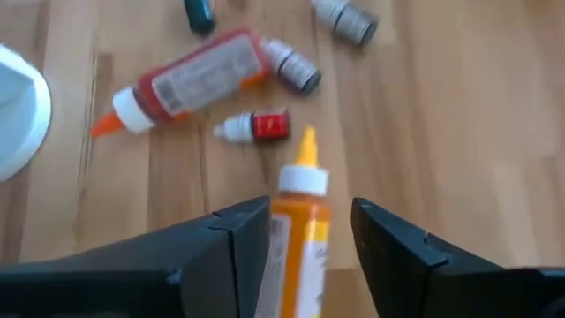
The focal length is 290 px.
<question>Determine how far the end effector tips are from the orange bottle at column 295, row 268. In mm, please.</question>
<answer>48</answer>
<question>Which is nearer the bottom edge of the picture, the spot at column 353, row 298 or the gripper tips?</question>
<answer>the spot at column 353, row 298</answer>
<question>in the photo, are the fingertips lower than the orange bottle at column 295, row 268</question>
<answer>no</answer>
